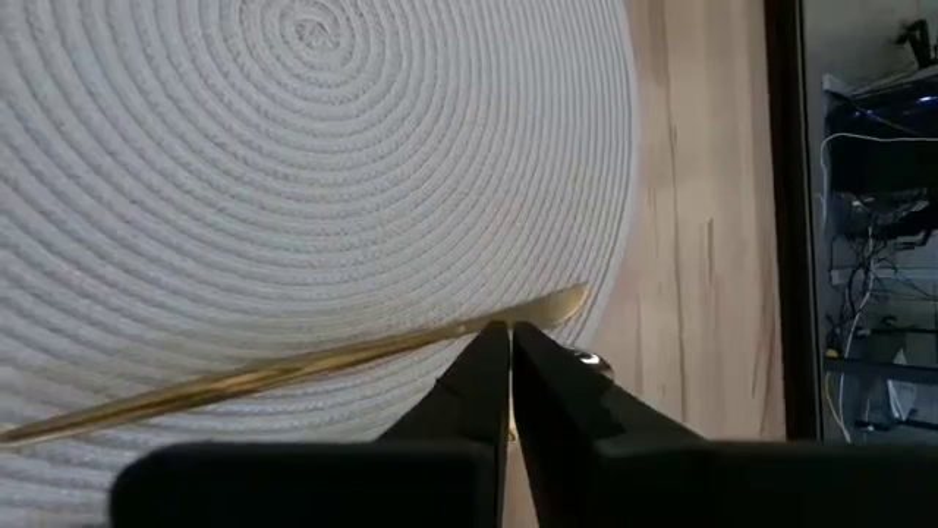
Operator: by how far is the gold-coloured utensil @ 263,379 above or below the gripper axis in the wrist cam image
Answer in cm.
Robot: down: 3.3
Operator: Which side of the fingers is the gold-coloured utensil @ 263,379 on, and how far over? Answer in cm.
Robot: left: 7.7
Operator: How far ahead of the fingertips, along the approach axis, is the gold-coloured utensil @ 263,379? Answer in cm.
Robot: 3.5
